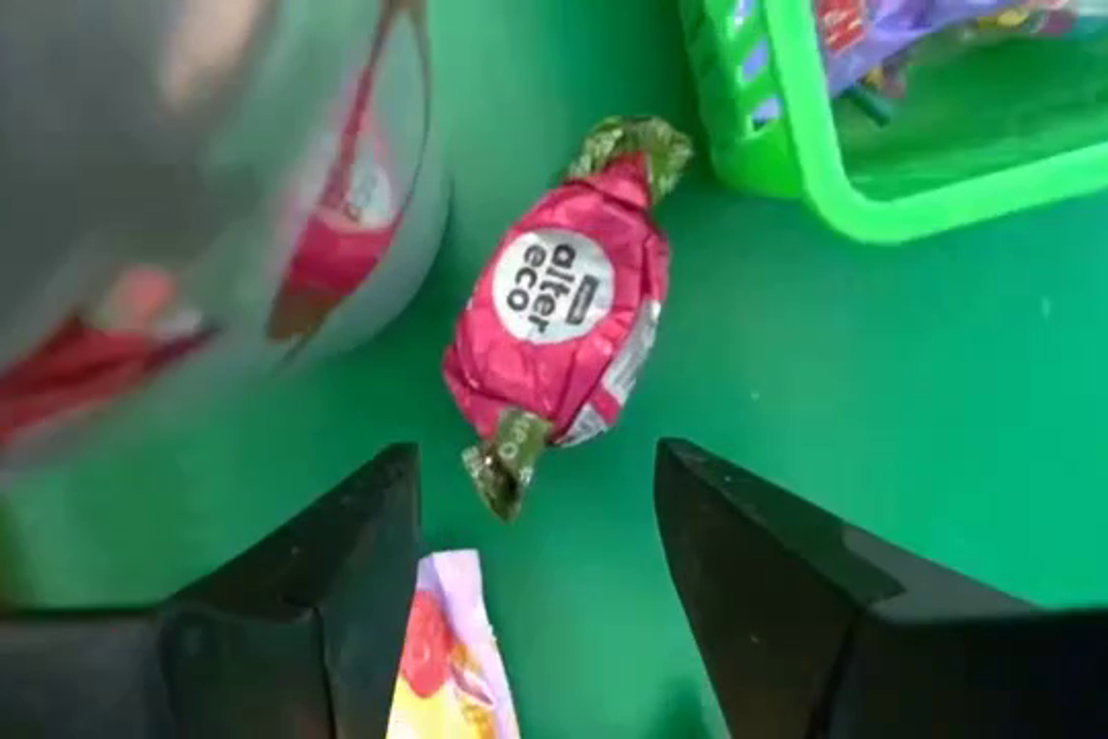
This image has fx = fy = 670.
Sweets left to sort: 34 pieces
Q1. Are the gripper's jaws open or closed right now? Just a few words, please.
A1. Open

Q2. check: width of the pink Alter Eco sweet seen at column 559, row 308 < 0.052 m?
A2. Yes.

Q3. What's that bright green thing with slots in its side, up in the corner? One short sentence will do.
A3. It is a plastic basket.

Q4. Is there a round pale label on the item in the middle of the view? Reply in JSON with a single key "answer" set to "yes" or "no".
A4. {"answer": "yes"}

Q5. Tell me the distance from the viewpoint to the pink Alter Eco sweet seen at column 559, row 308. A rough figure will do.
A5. Approx. 0.11 m.

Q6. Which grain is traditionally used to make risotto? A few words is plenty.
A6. Short-grain rice, such as arborio

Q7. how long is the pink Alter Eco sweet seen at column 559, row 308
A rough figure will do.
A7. Approx. 0.07 m.

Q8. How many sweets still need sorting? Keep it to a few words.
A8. 34 pieces

